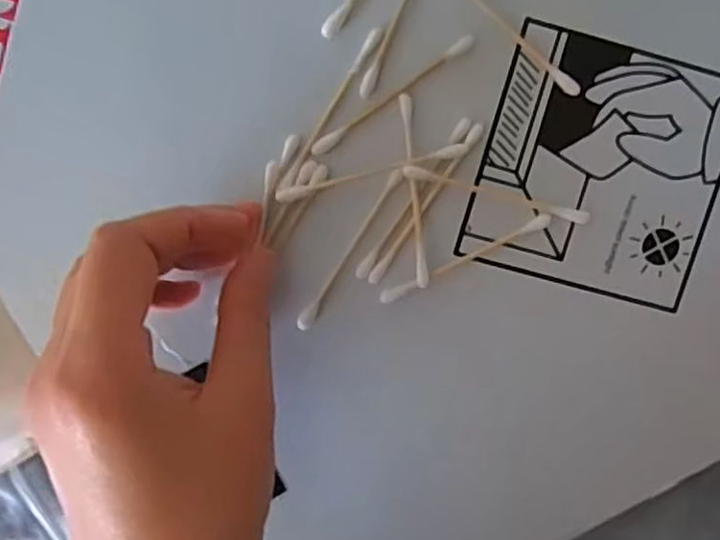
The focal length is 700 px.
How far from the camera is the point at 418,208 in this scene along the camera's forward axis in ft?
0.86

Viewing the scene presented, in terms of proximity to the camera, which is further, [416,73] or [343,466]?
[343,466]

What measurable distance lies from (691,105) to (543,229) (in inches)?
2.88

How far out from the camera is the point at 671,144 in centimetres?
25.0

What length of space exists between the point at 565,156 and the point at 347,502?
16.8 centimetres

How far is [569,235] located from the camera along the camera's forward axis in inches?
10.23

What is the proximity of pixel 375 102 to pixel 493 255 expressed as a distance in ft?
0.24

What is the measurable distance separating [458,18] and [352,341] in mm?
133

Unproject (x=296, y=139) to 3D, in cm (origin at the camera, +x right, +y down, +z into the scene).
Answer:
(-2.2, -4.9, 26.7)

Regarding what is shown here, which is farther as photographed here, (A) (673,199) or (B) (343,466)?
(B) (343,466)

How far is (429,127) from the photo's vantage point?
0.26 meters

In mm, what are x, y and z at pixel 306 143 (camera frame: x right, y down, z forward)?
(-19, -47, 267)

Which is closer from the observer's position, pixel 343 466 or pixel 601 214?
pixel 601 214

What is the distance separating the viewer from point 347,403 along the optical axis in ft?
0.97

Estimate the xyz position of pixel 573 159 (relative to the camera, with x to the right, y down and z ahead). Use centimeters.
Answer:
(8.1, -4.2, 25.6)

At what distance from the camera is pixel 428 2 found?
9.99 inches

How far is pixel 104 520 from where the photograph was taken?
0.21m

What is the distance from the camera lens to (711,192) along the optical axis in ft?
0.82

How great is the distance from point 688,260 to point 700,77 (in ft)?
0.23

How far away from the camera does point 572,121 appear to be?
0.26 meters

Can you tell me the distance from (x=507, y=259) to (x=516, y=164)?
0.04m
